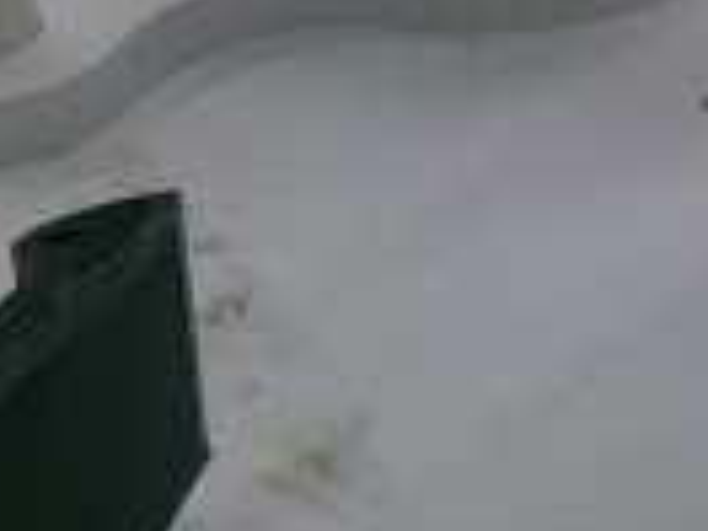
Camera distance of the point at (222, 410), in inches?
~8 in

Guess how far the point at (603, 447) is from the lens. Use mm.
~191 mm

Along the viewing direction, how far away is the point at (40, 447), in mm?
~79 mm

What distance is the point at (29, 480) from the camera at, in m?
~0.08 m

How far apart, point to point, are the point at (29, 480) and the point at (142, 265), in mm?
~22 mm

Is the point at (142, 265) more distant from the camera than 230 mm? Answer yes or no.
no

